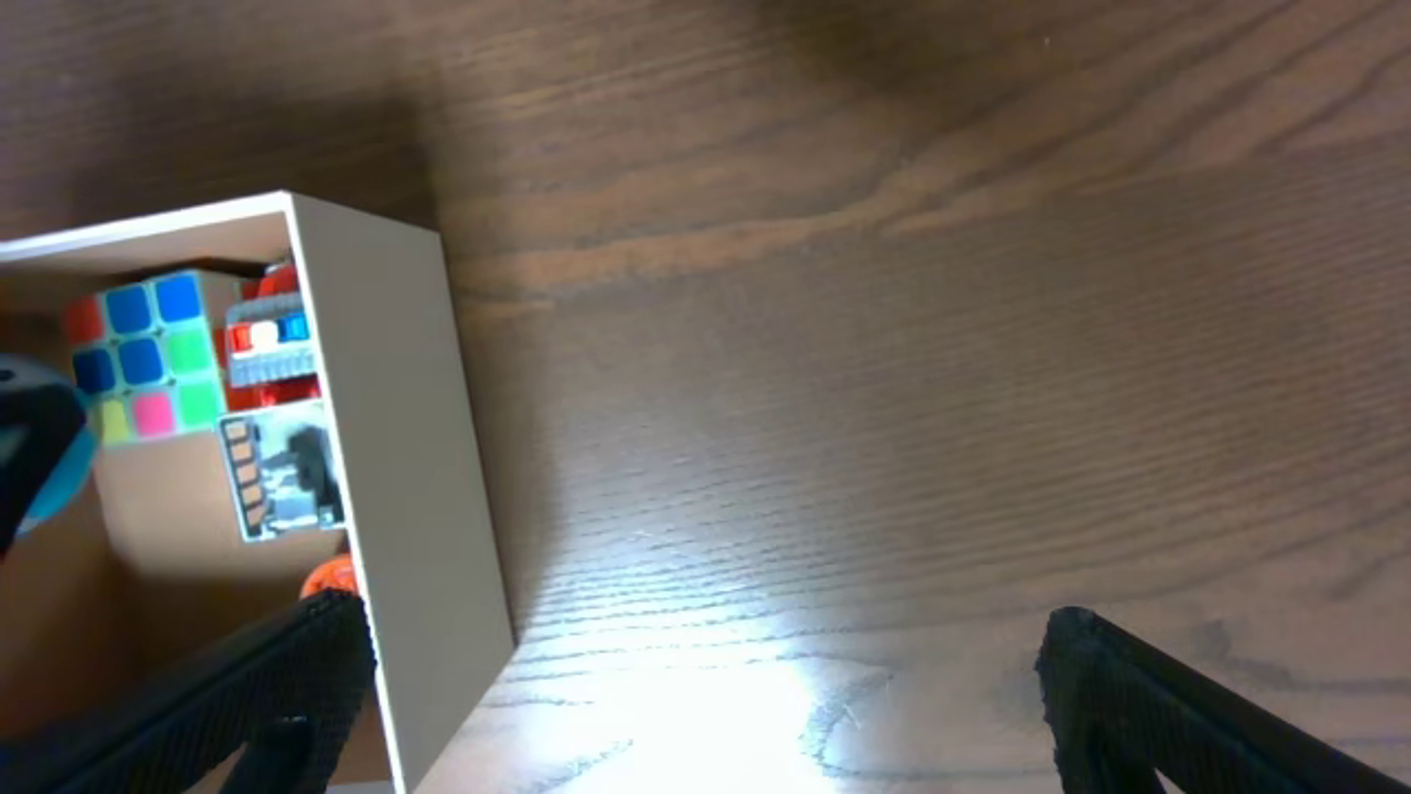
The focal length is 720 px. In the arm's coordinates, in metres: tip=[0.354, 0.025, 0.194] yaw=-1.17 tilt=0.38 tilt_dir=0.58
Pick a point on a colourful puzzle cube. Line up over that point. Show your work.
Colourful puzzle cube: pixel (144, 327)
Where the gripper would land: (736, 451)
Error right in the image ≈ -0.211 m
Error up in the image ≈ 0.048 m
Image right, in the arm's axes = (cos(yaw), sin(yaw)) = (cos(-1.17), sin(-1.17)) = (0.390, -0.921)
Image up, in the arm's axes = (-sin(yaw), cos(yaw)) = (0.921, 0.390)
Move = error right × image right + error up × image up = -0.211 × (0.390, -0.921) + 0.048 × (0.921, 0.390) = (-0.038, 0.213) m
Goal = tip + move = (0.354, 0.025) + (-0.038, 0.213) = (0.316, 0.238) m
Length of the move = √((-0.038)² + 0.213²) = 0.216 m
Already lined up (within 0.02 m)? 0.216 ≥ 0.02, so no
